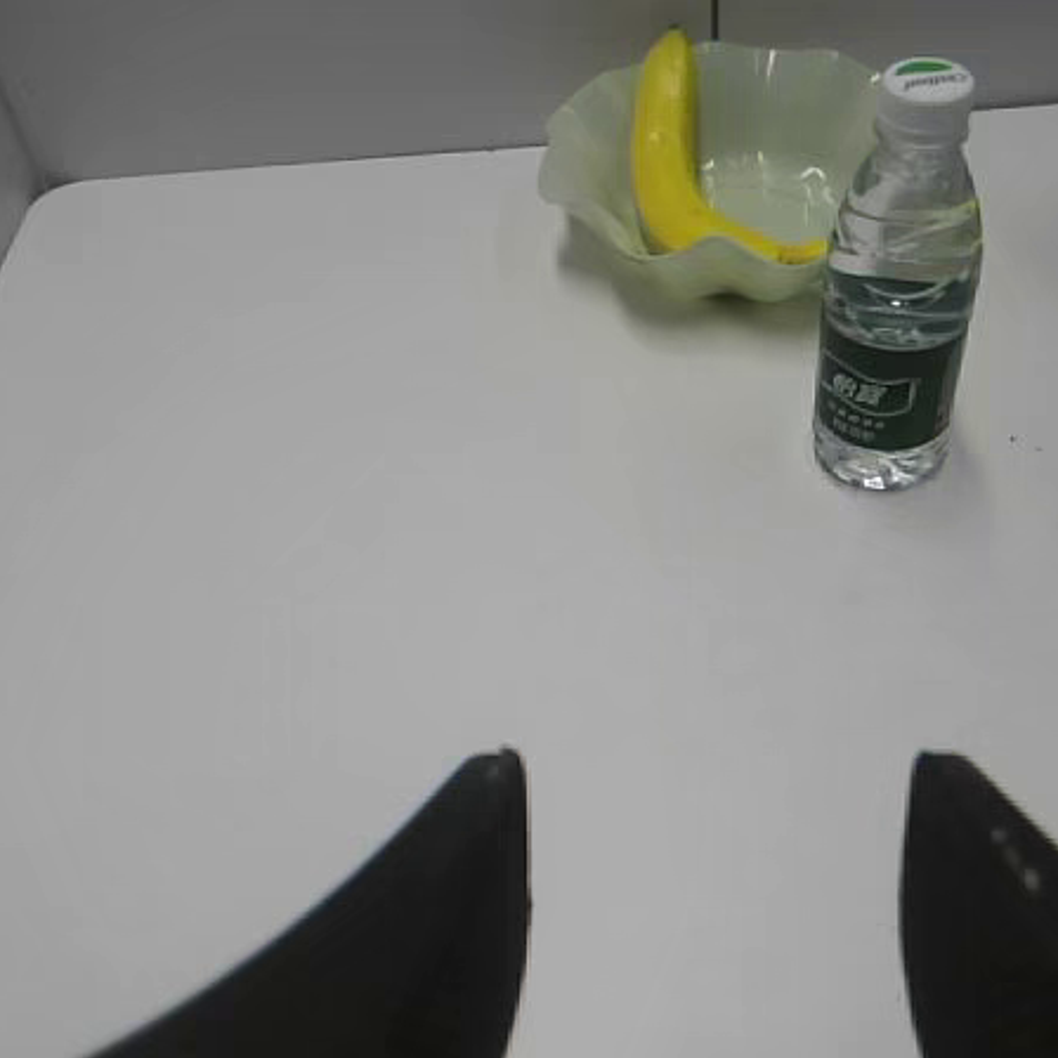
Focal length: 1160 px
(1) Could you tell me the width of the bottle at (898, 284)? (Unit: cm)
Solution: About 5.5 cm
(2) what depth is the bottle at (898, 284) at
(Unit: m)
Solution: About 0.419 m
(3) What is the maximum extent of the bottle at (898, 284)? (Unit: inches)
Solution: About 6.7 in
